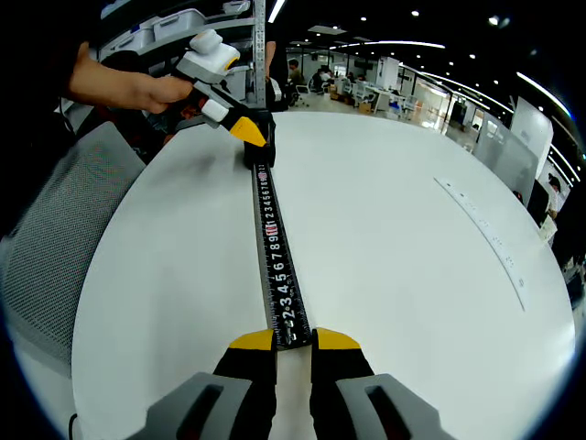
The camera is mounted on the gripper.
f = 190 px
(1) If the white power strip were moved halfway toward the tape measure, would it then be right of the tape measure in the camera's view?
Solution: yes
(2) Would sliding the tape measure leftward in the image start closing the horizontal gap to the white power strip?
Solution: no
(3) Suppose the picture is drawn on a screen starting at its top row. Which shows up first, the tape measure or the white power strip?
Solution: the white power strip
